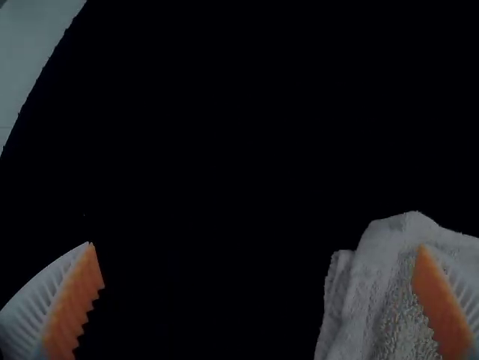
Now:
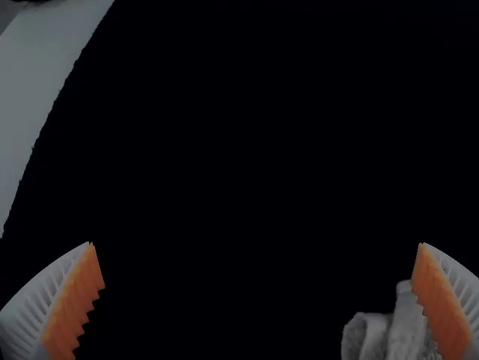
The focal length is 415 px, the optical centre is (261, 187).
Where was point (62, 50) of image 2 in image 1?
[53, 21]
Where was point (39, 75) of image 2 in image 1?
[29, 45]
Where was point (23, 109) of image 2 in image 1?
[12, 78]
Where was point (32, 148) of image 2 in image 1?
[18, 114]
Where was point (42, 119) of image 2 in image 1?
[30, 86]
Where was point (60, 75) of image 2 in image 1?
[51, 43]
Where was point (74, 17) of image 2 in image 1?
out of view
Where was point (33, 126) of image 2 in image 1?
[20, 93]
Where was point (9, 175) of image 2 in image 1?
out of view
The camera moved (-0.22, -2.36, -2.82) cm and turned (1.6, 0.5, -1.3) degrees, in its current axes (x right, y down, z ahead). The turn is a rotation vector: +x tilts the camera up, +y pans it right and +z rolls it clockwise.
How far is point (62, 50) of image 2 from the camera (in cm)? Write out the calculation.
Same point in image 1: (53, 21)
Lens distortion: too large to triangulate
Depth ≈ 41.6 cm
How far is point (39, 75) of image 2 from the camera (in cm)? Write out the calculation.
Same point in image 1: (29, 45)
Lens distortion: too large to triangulate
Depth ≈ 38.8 cm
